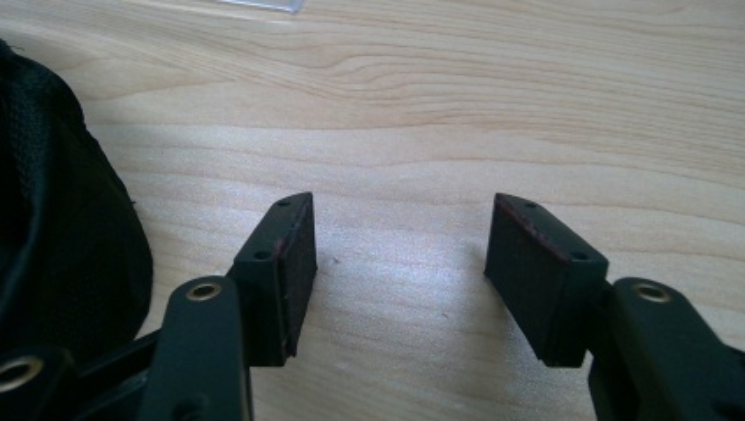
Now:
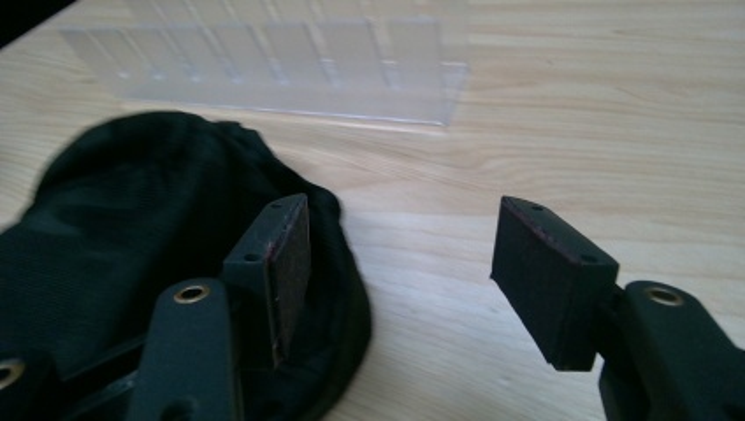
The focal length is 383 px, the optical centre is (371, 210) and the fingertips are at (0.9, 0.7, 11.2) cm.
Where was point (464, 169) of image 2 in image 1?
[315, 69]
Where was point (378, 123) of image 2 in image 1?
[201, 5]
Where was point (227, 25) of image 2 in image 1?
out of view
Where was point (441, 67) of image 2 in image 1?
out of view
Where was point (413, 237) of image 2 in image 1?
[232, 160]
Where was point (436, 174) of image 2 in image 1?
[275, 75]
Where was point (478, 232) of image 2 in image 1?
[325, 152]
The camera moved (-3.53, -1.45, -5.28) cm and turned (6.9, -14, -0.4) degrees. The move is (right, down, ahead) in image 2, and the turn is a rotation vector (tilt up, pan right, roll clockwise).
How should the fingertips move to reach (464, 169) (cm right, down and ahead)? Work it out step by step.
In image 1: (315, 69)
Lens distortion: small
Corrected for the turn = (315, 69) rotated by (-6.9, 14, 0.4) degrees = (410, 120)
Disparity in x = 410 − 464 = -54 px
Pixels from centre = 410 − 371 = 39 px
Depth = (focal length × move right − pixels from centre × move ahead) ÷ disparity = (383 × (-3.53) − 39 × (-5.28)) ÷ (-54) = (-1351.99 − (-205.92)) ÷ (-54) = -1146.07 ÷ (-54) = 21.2 cm
Right of the camera = (x − centre x) × depth ÷ focal length = (464 − 371) × 21.2 ÷ 383 = 5.1 cm
Down from the camera = (y − centre y) × depth ÷ focal length = (169 − 210) × 21.2 ÷ 383 = -2.3 cm
Offset = (right, down, depth) − fingertips = (5.1, -2.3, 21.2) − (0.9, 0.7, 11.2) = (4.2, -3.0, 10.0) cm
If I closed now, would that point be between the fingertips? no
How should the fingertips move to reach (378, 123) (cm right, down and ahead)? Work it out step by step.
In image 1: (201, 5)
Lens distortion: small
Corrected for the turn = (201, 5) rotated by (-6.9, 14, 0.4) degrees = (311, 72)
Disparity in x = 311 − 378 = -67 px
Pixels from centre = 311 − 371 = -60 px
Depth = (focal length × move right − pixels from centre × move ahead) ÷ disparity = (383 × (-3.53) − (-60) × (-5.28)) ÷ (-67) = (-1351.99 − 316.8) ÷ (-67) = -1668.79 ÷ (-67) = 24.9 cm
Right of the camera = (x − centre x) × depth ÷ focal length = (378 − 371) × 24.9 ÷ 383 = 0.5 cm
Down from the camera = (y − centre y) × depth ÷ focal length = (123 − 210) × 24.9 ÷ 383 = -5.7 cm
Offset = (right, down, depth) − fingertips = (0.5, -5.7, 24.9) − (0.9, 0.7, 11.2) = (-0.4, -6.4, 13.7) cm
If I closed now, would that point be between the fingertips? no
